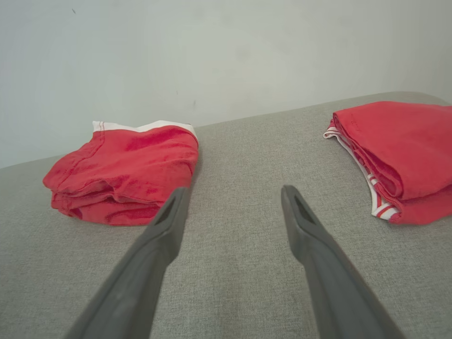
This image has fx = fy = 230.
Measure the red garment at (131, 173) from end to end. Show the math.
Real span ≈ 15.5 cm
Endpoints: (48, 173), (192, 173)
Span in the image = 192 - 48 = 144 px
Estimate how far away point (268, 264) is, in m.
0.192
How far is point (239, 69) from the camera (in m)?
0.534
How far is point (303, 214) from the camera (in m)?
0.094
